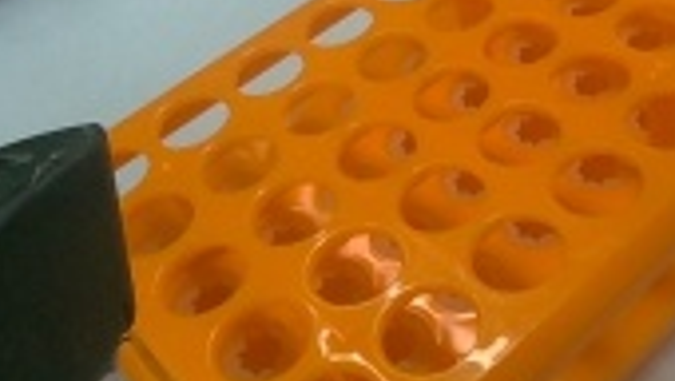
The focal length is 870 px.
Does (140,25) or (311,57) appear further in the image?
(140,25)

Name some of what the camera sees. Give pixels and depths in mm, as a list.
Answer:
- orange rack (545, 140): 188 mm

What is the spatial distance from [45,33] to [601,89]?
24.2 cm

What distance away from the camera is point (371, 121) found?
0.650ft

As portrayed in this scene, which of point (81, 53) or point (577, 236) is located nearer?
point (577, 236)

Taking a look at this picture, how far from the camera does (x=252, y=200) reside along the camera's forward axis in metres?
0.19

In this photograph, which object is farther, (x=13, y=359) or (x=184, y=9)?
(x=184, y=9)

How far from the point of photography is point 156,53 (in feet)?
1.08

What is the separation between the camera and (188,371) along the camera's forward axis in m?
0.17

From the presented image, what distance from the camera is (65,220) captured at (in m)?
0.08

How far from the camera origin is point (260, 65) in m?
0.23

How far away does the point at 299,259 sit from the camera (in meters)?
0.18

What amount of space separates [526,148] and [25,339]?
13.0 cm

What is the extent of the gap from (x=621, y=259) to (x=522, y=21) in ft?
0.25

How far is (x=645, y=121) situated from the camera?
18.0cm

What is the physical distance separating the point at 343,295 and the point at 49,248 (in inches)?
3.89

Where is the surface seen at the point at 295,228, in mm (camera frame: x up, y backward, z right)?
(-8, -189, -8)

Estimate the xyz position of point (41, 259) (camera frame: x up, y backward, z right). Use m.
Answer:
(-0.006, -0.079, -0.024)
